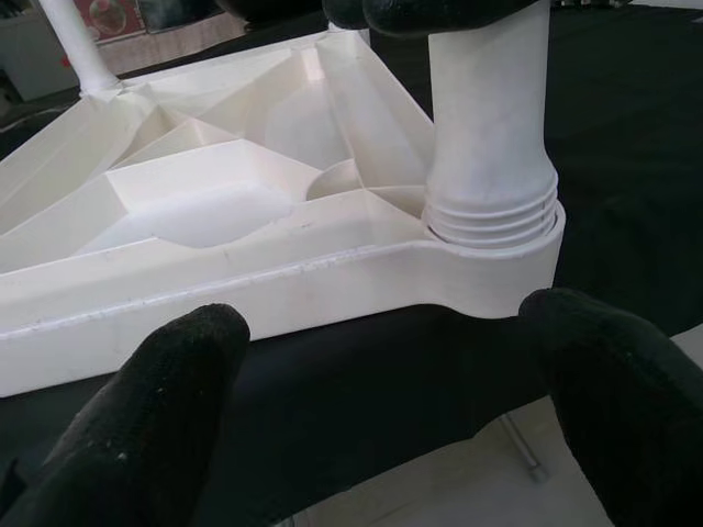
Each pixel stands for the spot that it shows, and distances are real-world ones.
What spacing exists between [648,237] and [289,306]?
0.19 meters

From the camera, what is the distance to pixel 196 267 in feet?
0.59

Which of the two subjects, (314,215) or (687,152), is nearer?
(314,215)

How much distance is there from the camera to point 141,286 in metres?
0.18

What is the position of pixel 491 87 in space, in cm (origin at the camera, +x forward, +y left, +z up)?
(12.9, -4.0, 5.2)

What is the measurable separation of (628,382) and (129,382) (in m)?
0.07

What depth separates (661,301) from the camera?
0.26 meters

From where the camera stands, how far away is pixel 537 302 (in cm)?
9.7

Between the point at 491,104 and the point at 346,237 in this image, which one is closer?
the point at 491,104

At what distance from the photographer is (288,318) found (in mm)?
200

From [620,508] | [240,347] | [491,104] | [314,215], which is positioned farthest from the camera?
[314,215]

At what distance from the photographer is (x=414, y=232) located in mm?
178

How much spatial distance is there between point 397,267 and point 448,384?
9.7 centimetres

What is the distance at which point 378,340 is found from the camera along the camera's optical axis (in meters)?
0.22

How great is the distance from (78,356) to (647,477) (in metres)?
0.19

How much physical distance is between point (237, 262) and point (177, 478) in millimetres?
123

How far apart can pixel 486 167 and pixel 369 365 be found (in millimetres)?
118

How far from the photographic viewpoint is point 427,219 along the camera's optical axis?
0.18 m

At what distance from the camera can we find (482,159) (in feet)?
0.48

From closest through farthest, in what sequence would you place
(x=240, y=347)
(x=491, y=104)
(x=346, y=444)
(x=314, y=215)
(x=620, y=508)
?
(x=620, y=508) → (x=240, y=347) → (x=491, y=104) → (x=314, y=215) → (x=346, y=444)

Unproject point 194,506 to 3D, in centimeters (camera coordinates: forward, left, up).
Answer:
(7.0, 2.5, -3.8)

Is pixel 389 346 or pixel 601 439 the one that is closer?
pixel 601 439

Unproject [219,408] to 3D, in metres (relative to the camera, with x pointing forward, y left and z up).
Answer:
(0.081, 0.024, -0.026)
